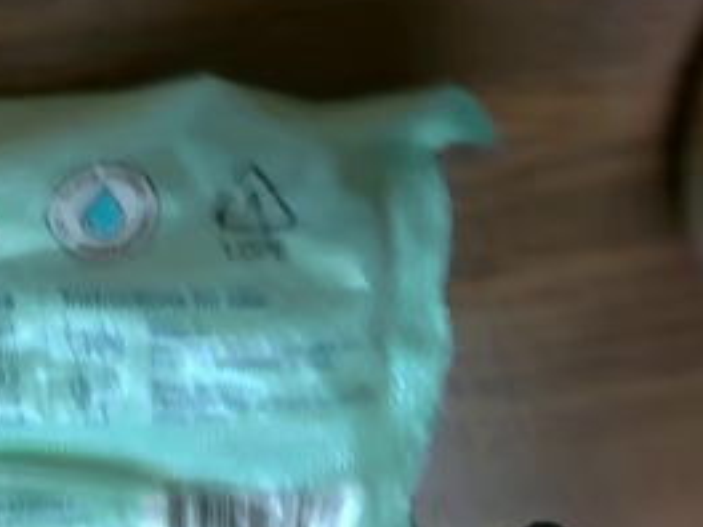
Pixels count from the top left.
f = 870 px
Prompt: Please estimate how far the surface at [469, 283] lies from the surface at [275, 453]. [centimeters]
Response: It's about 3.5 cm.

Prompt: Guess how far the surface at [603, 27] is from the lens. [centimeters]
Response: Roughly 10.8 cm.

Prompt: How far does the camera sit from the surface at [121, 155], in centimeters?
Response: Depth: 9.3 cm.

